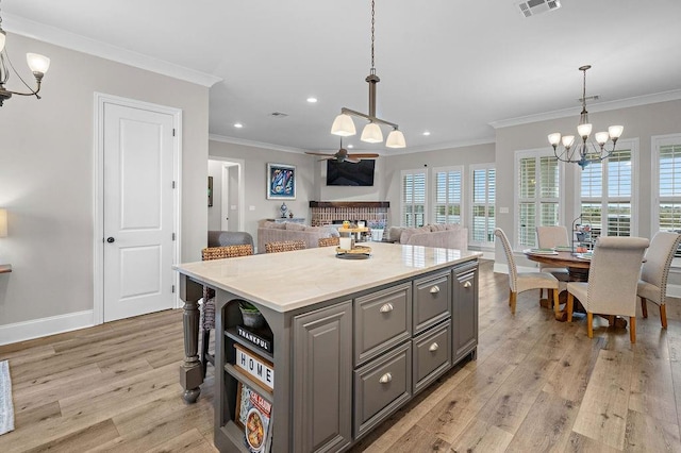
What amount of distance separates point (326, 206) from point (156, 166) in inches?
232

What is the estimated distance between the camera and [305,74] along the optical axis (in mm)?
4172

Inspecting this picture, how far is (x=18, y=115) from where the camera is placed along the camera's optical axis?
301cm

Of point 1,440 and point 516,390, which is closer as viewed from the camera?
point 1,440

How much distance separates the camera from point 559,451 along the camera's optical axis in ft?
5.58

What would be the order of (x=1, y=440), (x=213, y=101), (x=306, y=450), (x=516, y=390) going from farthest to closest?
(x=213, y=101), (x=516, y=390), (x=1, y=440), (x=306, y=450)

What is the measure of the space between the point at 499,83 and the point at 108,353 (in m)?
5.22

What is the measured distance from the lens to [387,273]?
6.15ft

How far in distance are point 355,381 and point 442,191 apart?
307 inches

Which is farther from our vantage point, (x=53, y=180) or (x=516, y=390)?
(x=53, y=180)

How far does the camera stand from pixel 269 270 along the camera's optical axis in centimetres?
197

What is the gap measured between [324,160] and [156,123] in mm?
5240

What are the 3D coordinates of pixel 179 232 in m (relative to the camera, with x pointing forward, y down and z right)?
(3.98, 0.07, -1.90)

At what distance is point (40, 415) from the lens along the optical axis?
1.98 meters

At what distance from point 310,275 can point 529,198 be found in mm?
5538

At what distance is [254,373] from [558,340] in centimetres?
291

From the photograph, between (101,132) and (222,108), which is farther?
(222,108)

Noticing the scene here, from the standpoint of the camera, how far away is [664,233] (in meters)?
3.53

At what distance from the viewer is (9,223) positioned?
2.98 meters

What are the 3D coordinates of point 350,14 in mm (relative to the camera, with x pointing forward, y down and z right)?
(2838, -1788, 85)

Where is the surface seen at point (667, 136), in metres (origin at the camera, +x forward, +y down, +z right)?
(4.71, -1.26, 4.57)

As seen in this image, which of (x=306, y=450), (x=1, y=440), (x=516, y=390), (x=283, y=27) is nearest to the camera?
(x=306, y=450)

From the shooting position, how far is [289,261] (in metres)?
2.31
